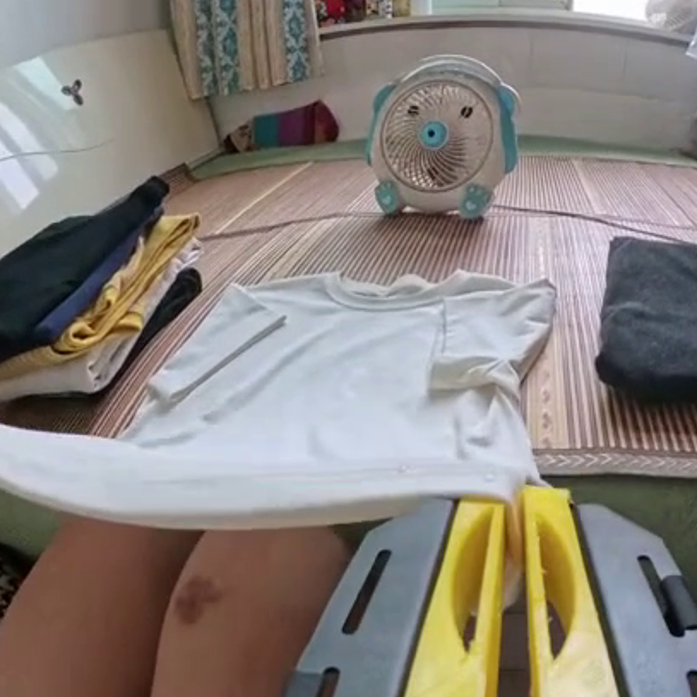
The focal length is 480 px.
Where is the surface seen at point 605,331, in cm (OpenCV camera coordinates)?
(25.4, -2.9, 44.6)

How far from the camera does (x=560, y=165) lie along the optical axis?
4.239 feet

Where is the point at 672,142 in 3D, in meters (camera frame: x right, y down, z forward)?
(1.087, -0.858, 1.487)

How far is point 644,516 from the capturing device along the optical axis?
1.086 feet

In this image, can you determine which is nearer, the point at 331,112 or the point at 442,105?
the point at 442,105

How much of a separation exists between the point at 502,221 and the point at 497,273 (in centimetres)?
24.1

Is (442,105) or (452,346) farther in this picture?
(442,105)

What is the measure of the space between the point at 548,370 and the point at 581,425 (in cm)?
9.5

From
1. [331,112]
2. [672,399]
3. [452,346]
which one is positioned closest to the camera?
[672,399]

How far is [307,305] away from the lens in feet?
2.343

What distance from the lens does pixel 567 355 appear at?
0.505 m

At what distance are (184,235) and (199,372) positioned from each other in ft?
0.832

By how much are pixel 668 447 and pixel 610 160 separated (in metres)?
1.305

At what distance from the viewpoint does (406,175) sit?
95.2 cm

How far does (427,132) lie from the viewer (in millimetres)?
906

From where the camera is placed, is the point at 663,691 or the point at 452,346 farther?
the point at 452,346

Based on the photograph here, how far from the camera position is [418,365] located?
54.5 centimetres

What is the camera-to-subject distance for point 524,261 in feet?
2.385

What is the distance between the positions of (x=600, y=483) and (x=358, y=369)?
0.301 m

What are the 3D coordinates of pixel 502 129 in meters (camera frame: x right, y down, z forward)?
(0.249, -0.419, 0.850)

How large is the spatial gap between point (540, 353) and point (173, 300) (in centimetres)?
57.2

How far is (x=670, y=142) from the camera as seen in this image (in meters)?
1.490

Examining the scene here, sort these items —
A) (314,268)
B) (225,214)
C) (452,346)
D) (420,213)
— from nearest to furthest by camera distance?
1. (452,346)
2. (314,268)
3. (420,213)
4. (225,214)
